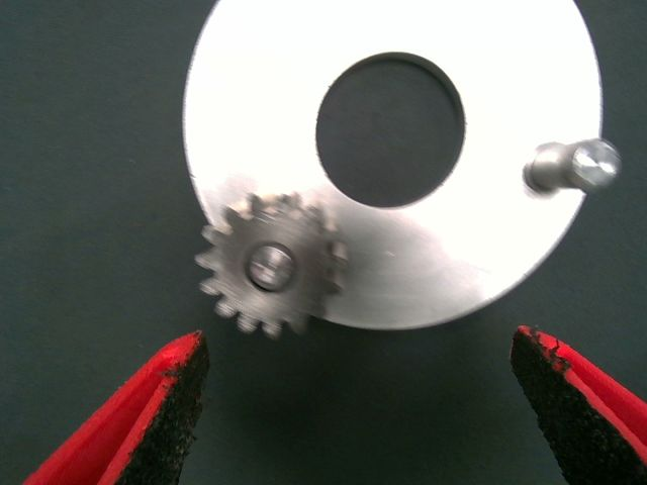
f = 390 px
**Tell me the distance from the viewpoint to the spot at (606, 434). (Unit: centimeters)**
6.7 centimeters.

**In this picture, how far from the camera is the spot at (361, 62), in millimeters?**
130 millimeters.

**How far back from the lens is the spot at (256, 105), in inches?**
5.2 inches.

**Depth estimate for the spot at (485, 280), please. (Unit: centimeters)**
13.9 centimeters.

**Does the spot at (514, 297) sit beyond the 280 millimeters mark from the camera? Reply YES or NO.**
NO.

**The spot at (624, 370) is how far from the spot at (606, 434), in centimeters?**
10.4 centimeters.

